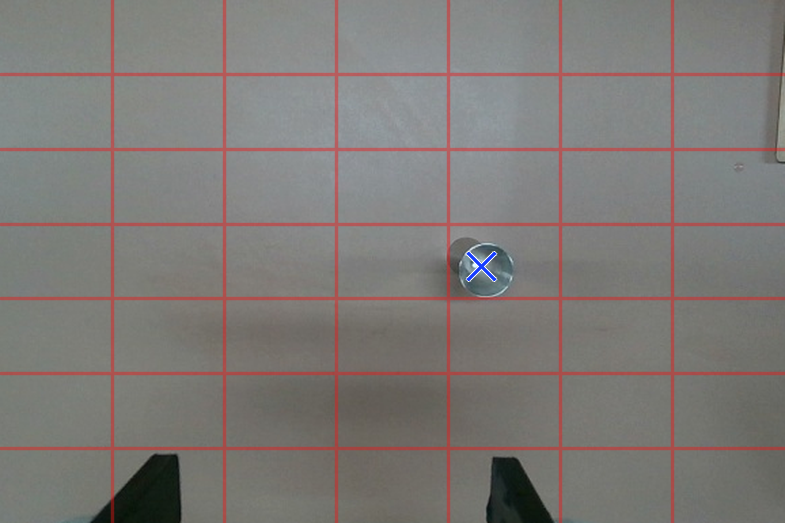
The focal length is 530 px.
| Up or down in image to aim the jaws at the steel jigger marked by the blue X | Up |
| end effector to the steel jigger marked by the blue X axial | 12.3 inches |
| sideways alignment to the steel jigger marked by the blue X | Right by 4.3 inches |
